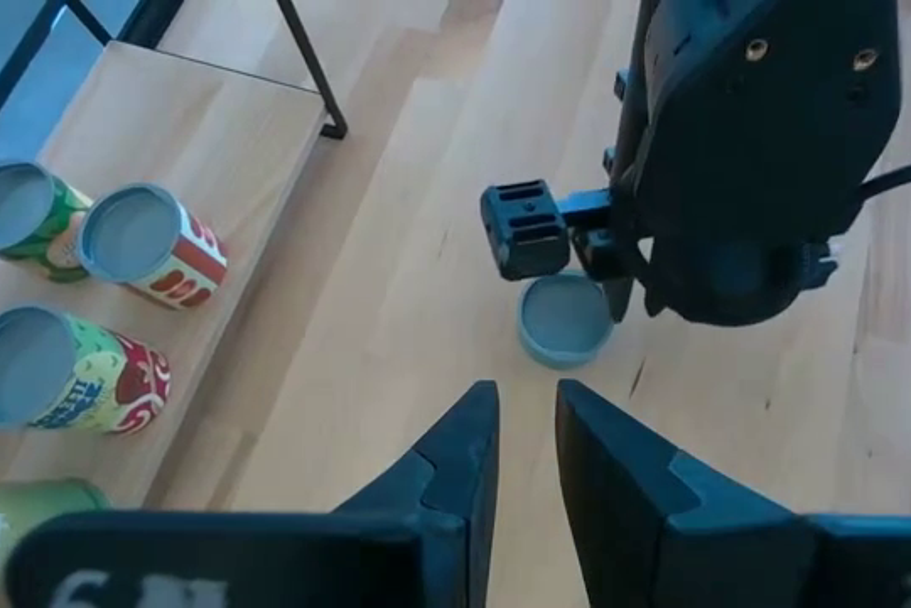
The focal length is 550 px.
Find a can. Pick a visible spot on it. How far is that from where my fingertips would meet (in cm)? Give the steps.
Where the fingertips would meet: pixel (522, 405), depth ≈ 11.0 cm
Can: pixel (49, 372), depth ≈ 27.7 cm
Forward = object depth - fingertip depth = 27.7 - 11.0 = 16.7 cm
Right of the fingertips ≈ -22.7 cm
Down from the fingertips ≈ 1.3 cm
Total distance = √(forward² + right² + down²) = √(16.7² + (-22.7)² + 1.3²) = 28.2 cm
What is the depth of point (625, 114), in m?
0.240
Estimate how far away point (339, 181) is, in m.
0.443
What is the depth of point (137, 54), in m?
0.436
